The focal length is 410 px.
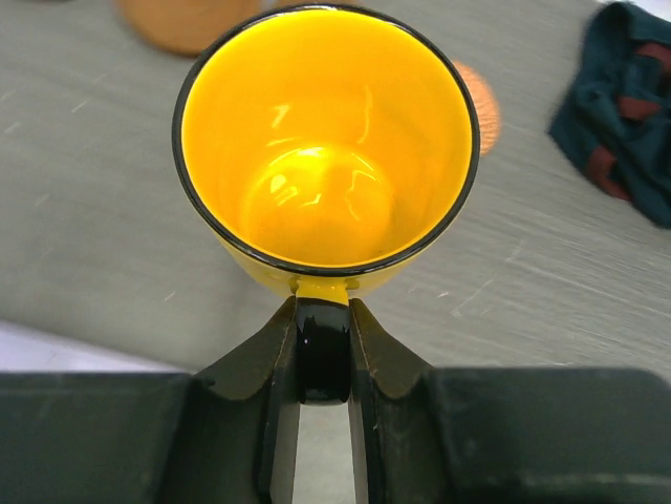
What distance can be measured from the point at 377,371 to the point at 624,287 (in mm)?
380

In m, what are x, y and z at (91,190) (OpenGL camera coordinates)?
(-0.159, 0.044, -0.273)

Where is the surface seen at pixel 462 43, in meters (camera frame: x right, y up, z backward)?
(0.125, 0.201, -0.385)

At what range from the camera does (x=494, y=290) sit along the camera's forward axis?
0.330m

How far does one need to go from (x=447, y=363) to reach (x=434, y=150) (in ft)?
0.696

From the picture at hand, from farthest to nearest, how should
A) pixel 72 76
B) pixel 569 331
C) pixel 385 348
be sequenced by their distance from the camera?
pixel 569 331
pixel 72 76
pixel 385 348

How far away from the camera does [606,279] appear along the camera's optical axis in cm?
36.0

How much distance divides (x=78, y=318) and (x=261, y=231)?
0.554 ft

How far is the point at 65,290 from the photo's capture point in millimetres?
255

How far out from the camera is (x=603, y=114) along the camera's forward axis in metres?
0.345

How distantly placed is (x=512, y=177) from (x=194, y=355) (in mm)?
297

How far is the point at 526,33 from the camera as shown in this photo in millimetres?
409

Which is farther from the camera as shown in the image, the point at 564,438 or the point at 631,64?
the point at 631,64

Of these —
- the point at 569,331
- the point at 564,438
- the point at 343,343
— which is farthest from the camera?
the point at 569,331

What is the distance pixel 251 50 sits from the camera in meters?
0.126

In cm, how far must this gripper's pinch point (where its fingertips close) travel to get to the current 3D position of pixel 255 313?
14.1

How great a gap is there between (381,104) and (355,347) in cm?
8.9

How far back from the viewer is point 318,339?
11.4 centimetres

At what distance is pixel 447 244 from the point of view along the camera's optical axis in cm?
32.9

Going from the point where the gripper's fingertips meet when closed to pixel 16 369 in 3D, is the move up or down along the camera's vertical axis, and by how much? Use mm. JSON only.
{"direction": "down", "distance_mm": 48}

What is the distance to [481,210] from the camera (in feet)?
1.132

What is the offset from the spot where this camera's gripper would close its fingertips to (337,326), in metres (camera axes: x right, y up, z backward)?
(0.004, -0.001, 0.035)

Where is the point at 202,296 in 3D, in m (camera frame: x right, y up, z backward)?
(-0.085, -0.027, -0.274)

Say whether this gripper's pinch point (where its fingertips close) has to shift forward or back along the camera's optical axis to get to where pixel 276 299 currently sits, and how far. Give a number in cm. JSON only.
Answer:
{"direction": "forward", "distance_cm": 13.6}

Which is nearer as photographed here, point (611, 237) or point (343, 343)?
point (343, 343)

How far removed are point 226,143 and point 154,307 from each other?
0.547 feet

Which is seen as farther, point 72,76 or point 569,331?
point 569,331
